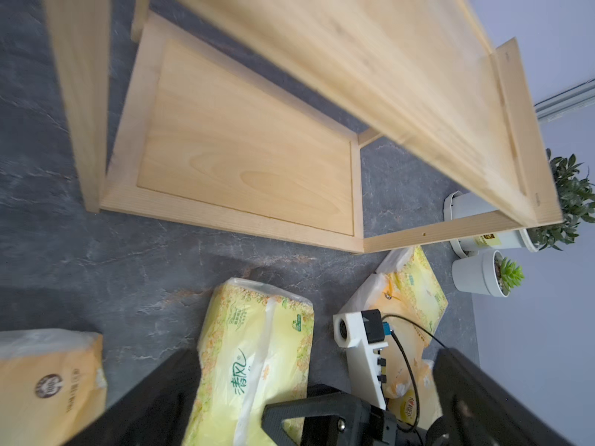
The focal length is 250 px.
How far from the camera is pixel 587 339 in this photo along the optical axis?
47.5cm

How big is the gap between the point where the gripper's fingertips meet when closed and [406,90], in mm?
106

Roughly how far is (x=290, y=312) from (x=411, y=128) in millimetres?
192

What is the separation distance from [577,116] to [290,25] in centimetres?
86.8

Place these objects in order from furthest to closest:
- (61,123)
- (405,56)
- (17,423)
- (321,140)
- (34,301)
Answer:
(321,140)
(61,123)
(34,301)
(17,423)
(405,56)

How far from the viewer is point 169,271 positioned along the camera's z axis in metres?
0.230

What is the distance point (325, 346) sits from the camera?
0.311m

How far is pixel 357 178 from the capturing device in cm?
37.5

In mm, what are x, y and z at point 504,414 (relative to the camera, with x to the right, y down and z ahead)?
(53, 45, 61)

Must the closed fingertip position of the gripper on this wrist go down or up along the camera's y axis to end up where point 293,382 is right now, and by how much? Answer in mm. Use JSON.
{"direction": "down", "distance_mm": 83}

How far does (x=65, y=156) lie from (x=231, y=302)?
166 mm

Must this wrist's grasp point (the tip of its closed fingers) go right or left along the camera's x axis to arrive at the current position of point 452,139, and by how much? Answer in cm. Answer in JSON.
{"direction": "right", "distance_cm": 6.9}

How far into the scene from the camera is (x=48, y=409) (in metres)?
0.150

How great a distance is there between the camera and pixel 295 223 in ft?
0.961

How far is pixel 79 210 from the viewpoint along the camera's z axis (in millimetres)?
202

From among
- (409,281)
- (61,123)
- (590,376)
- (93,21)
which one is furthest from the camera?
(590,376)

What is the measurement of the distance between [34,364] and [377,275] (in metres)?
0.338

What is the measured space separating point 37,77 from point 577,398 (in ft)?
2.989

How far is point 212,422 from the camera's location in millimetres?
186

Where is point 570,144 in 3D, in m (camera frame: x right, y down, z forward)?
(0.662, -0.179, 0.565)

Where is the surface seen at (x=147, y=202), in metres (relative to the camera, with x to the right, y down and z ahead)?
(-0.120, -0.015, 0.209)

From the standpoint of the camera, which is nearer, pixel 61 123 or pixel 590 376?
pixel 61 123

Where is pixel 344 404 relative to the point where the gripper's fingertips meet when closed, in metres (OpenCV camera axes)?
(0.032, 0.085, 0.103)

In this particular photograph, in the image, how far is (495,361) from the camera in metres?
0.581

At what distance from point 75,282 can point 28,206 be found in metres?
0.059

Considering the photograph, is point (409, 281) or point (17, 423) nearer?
point (17, 423)

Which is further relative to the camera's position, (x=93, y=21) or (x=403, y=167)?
(x=403, y=167)
